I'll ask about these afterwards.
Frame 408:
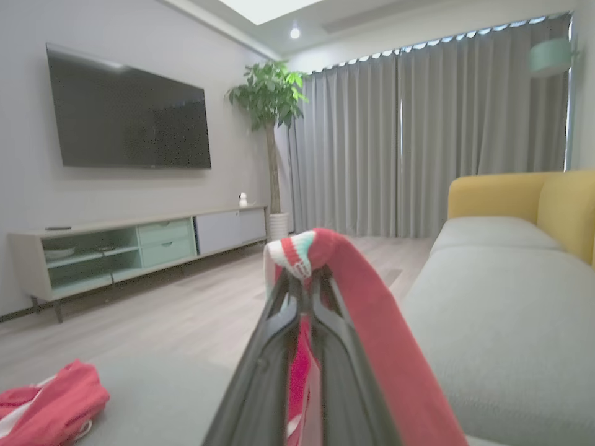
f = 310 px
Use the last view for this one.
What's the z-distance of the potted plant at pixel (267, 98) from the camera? About 323 cm
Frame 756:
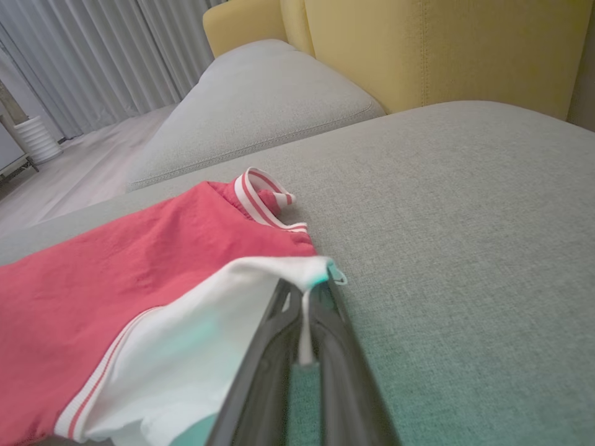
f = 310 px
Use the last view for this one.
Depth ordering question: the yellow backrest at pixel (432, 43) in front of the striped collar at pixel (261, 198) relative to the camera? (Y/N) N
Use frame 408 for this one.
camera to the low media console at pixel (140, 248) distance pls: About 201 cm
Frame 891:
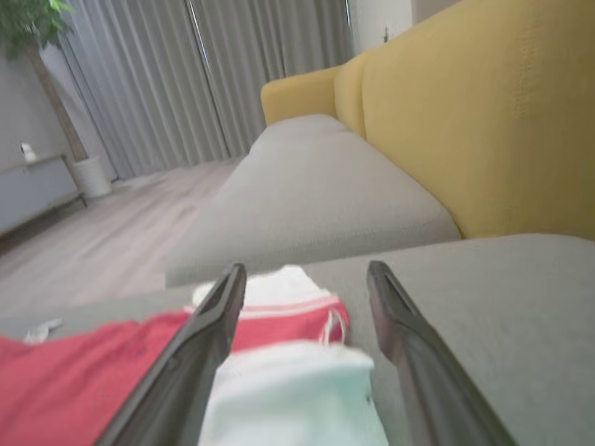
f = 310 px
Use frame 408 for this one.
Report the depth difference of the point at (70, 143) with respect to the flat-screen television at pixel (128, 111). About -30 cm
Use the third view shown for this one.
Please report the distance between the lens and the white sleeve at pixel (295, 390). About 18 cm
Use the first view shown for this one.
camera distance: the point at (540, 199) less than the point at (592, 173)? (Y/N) N
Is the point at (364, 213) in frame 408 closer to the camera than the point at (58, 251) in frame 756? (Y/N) N
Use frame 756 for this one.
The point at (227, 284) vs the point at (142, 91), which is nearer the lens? The point at (227, 284)
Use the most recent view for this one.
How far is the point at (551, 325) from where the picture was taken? About 23 cm
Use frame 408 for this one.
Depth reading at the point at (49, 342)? About 140 cm
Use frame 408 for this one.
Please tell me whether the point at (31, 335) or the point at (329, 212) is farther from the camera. The point at (329, 212)
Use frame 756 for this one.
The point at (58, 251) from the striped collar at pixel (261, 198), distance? About 16 cm
